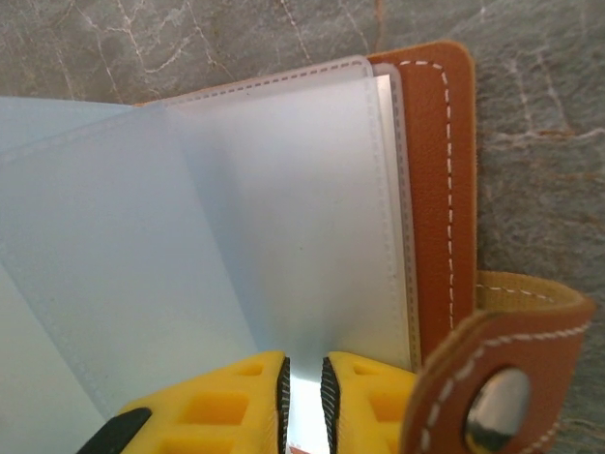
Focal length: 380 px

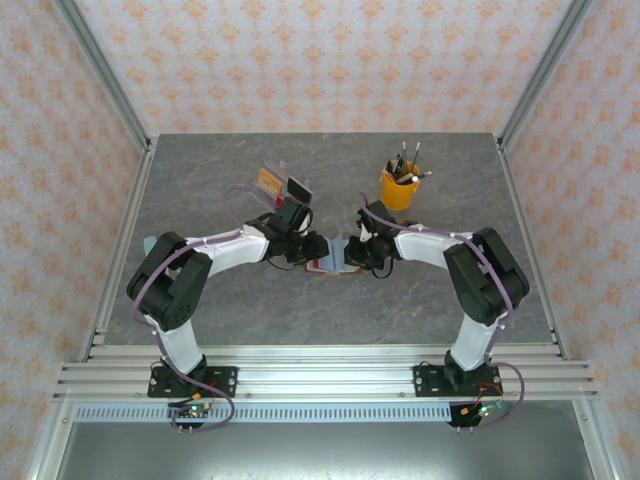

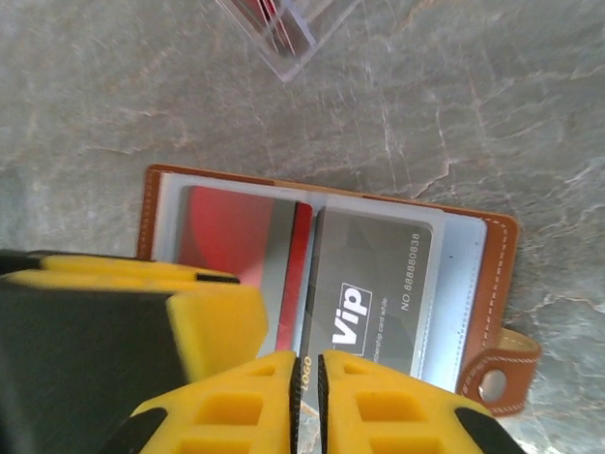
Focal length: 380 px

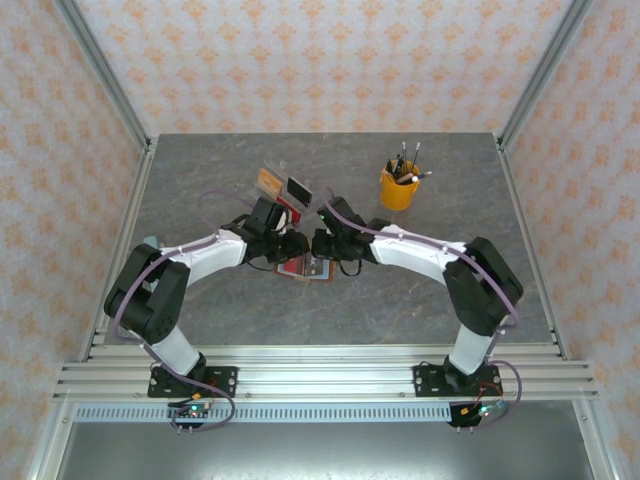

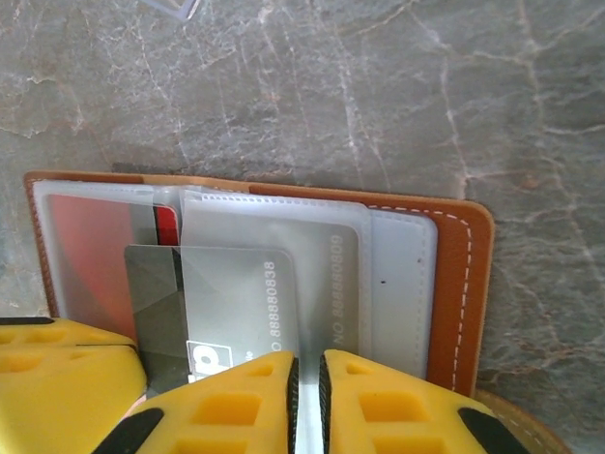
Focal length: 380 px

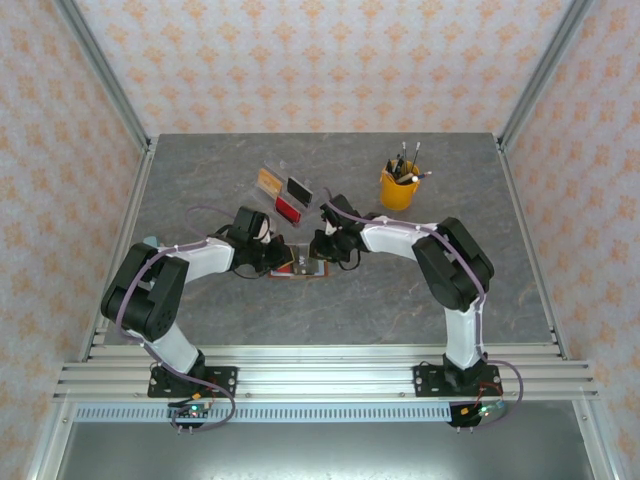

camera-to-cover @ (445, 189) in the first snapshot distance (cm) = 6.9
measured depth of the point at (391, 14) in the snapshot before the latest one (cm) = 7.3
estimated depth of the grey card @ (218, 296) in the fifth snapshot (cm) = 10.1
